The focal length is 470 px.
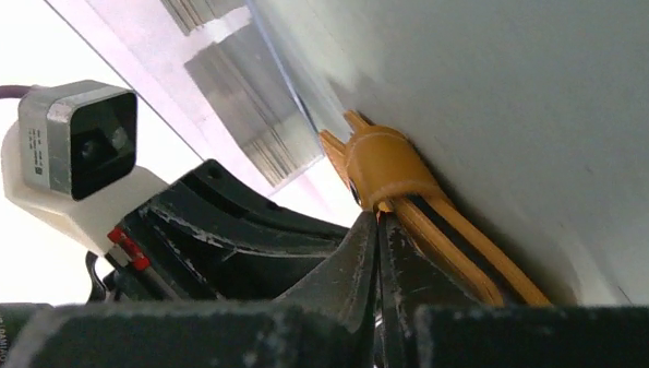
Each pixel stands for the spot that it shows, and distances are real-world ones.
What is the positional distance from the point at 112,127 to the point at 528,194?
0.623 ft

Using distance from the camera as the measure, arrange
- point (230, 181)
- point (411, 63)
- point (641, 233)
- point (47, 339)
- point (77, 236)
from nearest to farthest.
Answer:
point (47, 339) → point (641, 233) → point (411, 63) → point (77, 236) → point (230, 181)

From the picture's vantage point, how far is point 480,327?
33 millimetres

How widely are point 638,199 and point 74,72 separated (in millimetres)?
864

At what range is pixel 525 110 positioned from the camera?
0.222 ft

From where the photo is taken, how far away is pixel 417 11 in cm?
7.8

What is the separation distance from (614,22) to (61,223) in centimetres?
21.9

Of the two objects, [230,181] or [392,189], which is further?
[230,181]

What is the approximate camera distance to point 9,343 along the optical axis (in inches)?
8.23

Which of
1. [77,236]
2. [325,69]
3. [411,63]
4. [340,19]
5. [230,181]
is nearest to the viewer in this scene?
[411,63]

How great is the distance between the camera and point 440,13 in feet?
0.237

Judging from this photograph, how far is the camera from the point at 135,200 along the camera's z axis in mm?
228

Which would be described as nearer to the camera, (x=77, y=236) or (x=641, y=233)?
(x=641, y=233)

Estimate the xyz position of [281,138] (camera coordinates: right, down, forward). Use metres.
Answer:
(-0.025, -0.028, 0.290)

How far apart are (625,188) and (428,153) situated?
6.9 centimetres

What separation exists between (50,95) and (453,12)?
0.600ft

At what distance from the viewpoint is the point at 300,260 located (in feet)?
0.676

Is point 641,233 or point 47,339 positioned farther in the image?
point 641,233

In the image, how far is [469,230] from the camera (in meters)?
0.117

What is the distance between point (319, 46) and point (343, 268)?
0.086m

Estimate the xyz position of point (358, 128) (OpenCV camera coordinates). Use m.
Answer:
(0.012, -0.019, 0.157)

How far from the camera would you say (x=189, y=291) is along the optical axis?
203 mm

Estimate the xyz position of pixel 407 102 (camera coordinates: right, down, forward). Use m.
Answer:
(0.021, -0.020, 0.113)
